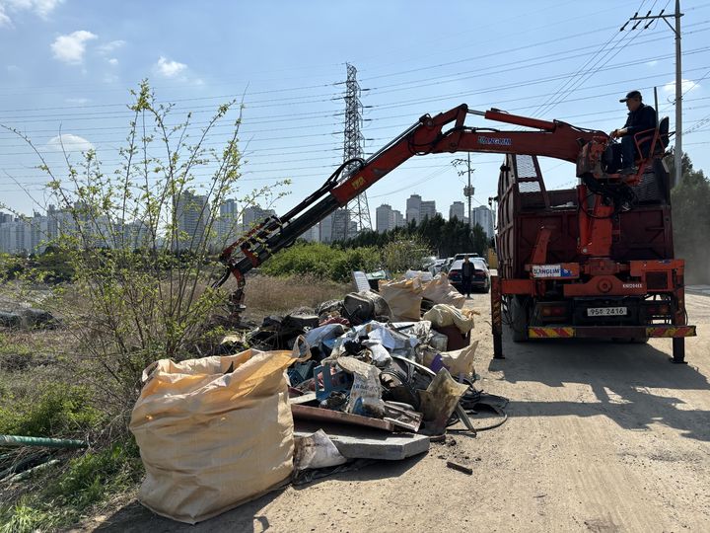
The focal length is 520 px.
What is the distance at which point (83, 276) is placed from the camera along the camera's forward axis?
4.82 metres

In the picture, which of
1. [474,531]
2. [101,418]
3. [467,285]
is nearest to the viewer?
[474,531]

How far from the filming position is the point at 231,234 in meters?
5.62

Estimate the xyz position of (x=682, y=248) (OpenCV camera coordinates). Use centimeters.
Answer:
(1854, -103, 2967)

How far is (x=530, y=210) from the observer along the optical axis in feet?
28.0

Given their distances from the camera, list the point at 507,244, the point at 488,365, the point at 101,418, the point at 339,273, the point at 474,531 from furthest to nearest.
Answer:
the point at 339,273 > the point at 507,244 > the point at 488,365 > the point at 101,418 > the point at 474,531

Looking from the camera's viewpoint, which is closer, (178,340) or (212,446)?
(212,446)

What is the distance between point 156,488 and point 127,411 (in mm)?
1515

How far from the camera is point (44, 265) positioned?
16.3ft

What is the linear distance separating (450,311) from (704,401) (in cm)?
339

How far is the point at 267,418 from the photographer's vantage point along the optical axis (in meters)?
3.51

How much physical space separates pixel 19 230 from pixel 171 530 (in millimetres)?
3743

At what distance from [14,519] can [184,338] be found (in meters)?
2.15

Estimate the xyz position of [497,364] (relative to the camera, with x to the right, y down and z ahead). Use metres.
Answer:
(2.11, 1.45, 7.75)

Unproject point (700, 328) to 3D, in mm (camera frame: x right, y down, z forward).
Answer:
(6760, 1205, 10266)

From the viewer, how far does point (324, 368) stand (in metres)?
5.30

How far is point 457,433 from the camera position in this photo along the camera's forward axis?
480cm

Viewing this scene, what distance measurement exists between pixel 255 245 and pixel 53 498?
5.09m

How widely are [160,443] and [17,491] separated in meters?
1.63

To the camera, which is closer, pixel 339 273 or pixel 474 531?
pixel 474 531

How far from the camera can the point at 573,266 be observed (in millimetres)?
7391

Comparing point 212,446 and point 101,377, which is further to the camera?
point 101,377

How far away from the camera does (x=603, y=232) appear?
7.24 metres
